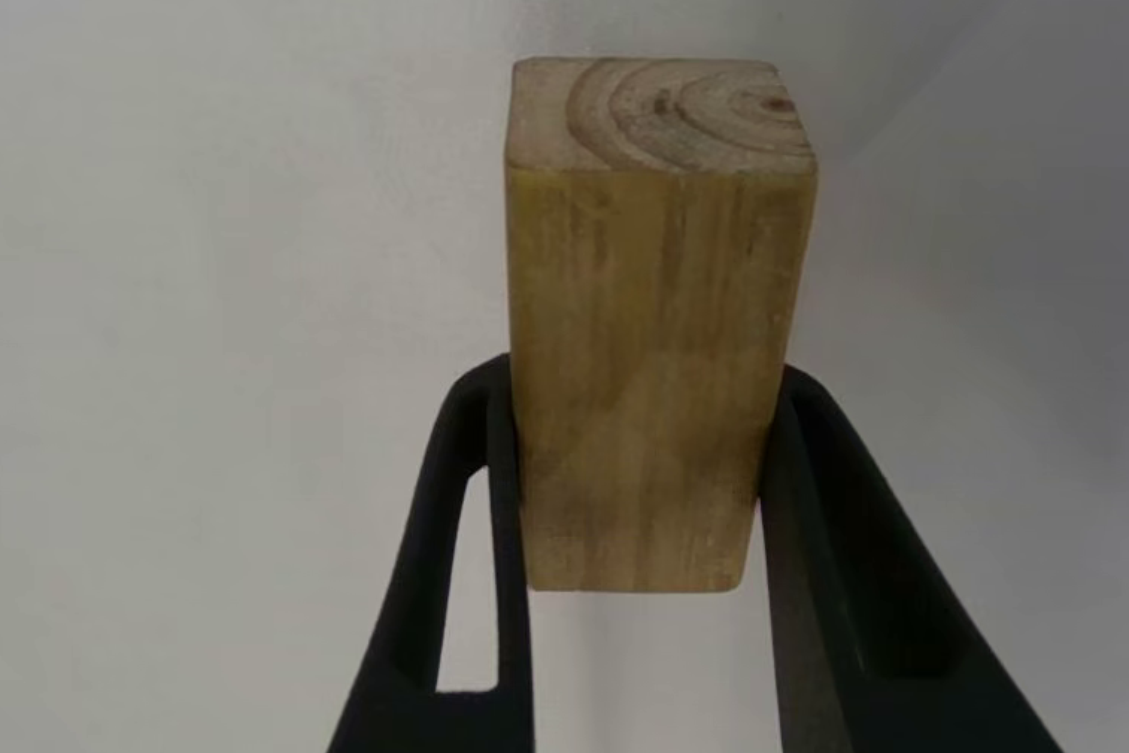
**Compute the real length of the arched building block @ (656, 330). Don't use digits.**
Six centimetres

**How wide does the hand have to open to take the arched building block @ (656, 330)? Don't use digits.**
Three centimetres

**what is distance of the arched building block @ (656, 330) to the camera
Don't use digits.**
Ten centimetres

